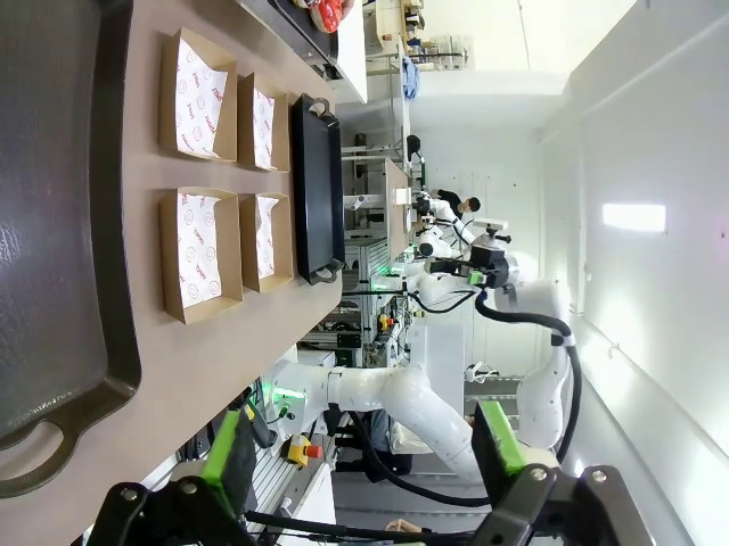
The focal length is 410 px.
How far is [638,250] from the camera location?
107.97 inches

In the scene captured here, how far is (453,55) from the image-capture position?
388.4cm

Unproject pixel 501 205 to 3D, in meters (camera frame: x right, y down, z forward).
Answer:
(1.645, -0.868, 4.686)

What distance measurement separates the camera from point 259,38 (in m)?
0.59

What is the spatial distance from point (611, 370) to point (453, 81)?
326.4cm

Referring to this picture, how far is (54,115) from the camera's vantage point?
0.794ft

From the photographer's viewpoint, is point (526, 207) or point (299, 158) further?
point (526, 207)

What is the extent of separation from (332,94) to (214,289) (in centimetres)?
73.9

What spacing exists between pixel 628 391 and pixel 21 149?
3761 mm

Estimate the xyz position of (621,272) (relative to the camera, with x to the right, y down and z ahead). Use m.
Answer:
(2.205, -0.048, 3.058)

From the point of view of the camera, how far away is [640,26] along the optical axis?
6.824 feet

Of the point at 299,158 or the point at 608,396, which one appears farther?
the point at 608,396

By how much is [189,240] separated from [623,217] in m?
3.48

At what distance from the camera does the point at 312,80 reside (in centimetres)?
87.7

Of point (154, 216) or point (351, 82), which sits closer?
point (154, 216)

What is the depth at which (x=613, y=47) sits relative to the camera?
256.9 centimetres

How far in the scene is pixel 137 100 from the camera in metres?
0.34
